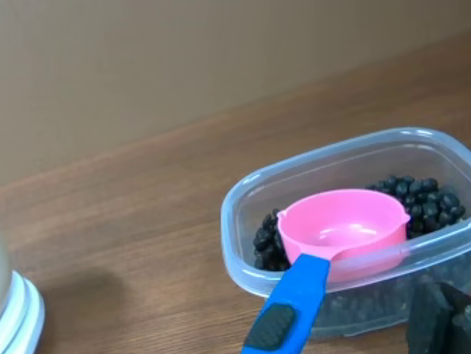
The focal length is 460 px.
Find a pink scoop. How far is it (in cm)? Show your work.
Position in the image: (343, 223)
Endpoints: (281, 235), (403, 211)
Apparent size = √((403 - 281)² + (235 - 211)²) = 124 px
True size ≈ 7.3 cm
Depth = focal length × true size / apparent size = 460 × 7.3 / 124 = 27.1 cm
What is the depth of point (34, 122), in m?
0.636
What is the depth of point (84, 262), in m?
0.440
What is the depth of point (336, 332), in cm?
26.8
